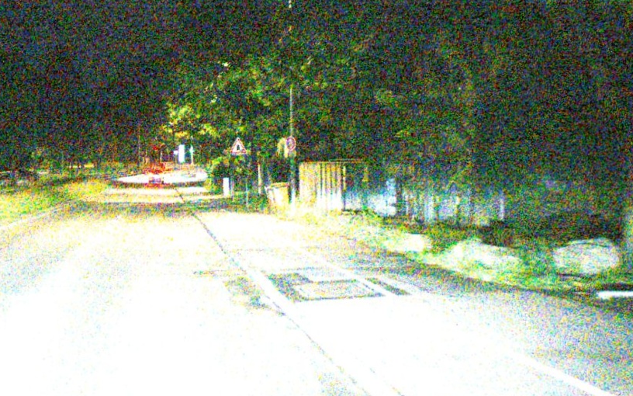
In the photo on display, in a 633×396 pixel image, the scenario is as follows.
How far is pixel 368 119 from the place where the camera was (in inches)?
2161

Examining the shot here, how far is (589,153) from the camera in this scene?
105 ft

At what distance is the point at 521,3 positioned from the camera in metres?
30.5

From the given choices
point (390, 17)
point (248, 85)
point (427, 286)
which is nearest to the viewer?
point (427, 286)

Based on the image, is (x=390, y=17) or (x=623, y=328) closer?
(x=623, y=328)

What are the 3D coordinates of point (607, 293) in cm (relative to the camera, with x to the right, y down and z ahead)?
(325, 102, 1468)

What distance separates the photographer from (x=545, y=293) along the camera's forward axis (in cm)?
1500

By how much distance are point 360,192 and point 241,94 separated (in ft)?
56.2

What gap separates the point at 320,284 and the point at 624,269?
441 centimetres

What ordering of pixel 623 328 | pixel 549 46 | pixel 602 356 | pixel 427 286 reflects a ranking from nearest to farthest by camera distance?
pixel 602 356 < pixel 623 328 < pixel 427 286 < pixel 549 46

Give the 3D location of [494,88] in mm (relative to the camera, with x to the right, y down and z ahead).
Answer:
(4351, -2594, 31753)

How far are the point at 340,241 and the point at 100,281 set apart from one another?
9179 millimetres

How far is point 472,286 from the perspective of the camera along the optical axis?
16241mm

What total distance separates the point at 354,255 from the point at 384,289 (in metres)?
5.99

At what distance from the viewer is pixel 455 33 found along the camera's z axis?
93.0 feet

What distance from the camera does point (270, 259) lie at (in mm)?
21984

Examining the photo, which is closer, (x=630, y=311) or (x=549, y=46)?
(x=630, y=311)

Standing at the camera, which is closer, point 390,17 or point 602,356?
point 602,356

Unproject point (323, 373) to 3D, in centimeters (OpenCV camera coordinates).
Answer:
(5, 134, 1018)

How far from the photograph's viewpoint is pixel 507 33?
27.7m

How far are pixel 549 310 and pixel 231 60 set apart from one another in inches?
1684

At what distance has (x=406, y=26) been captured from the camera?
1091 inches

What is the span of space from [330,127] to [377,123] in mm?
3631
